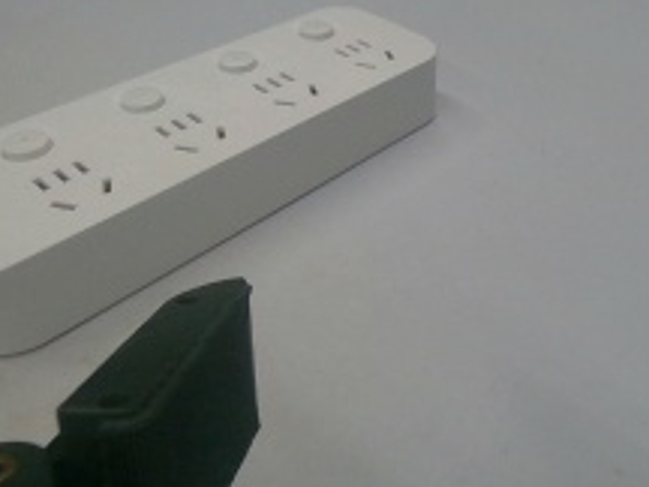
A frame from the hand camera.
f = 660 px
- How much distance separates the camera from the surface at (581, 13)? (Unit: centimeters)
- 37.9 cm.
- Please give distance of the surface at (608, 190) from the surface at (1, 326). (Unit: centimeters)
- 21.6 cm.
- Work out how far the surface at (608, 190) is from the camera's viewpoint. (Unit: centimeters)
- 25.2 cm.
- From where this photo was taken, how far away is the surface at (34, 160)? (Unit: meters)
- 0.221 m.
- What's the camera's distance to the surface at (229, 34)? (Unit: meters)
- 0.357 m.
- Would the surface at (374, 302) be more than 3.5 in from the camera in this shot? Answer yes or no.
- Yes.
